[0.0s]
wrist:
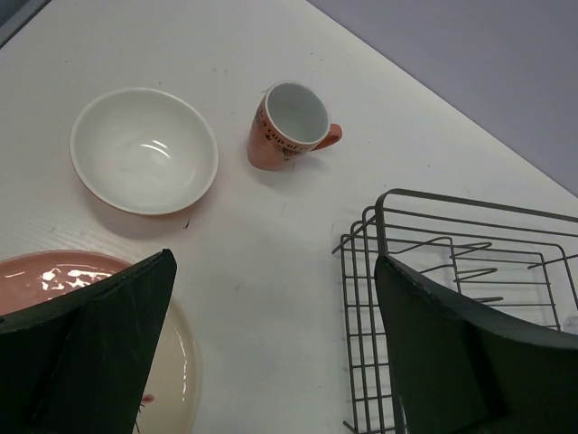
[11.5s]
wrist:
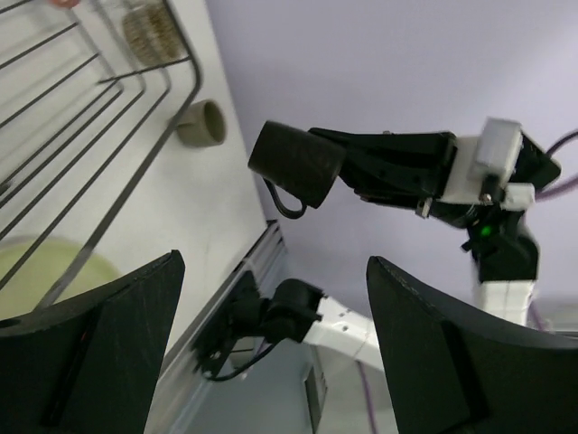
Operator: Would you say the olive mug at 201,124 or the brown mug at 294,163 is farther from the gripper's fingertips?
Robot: olive mug
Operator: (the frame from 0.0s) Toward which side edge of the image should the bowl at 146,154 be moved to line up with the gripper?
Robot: right
